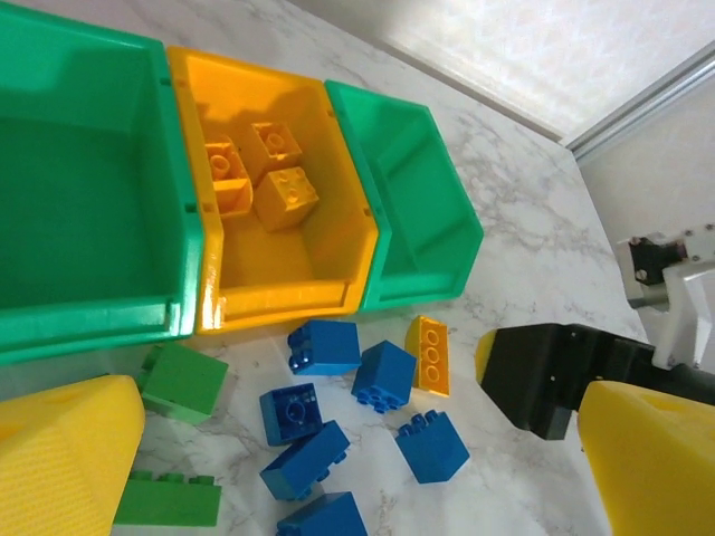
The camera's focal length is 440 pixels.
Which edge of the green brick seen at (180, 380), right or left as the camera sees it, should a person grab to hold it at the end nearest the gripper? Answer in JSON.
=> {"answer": "right"}
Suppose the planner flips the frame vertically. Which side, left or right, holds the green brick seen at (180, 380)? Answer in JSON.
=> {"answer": "left"}
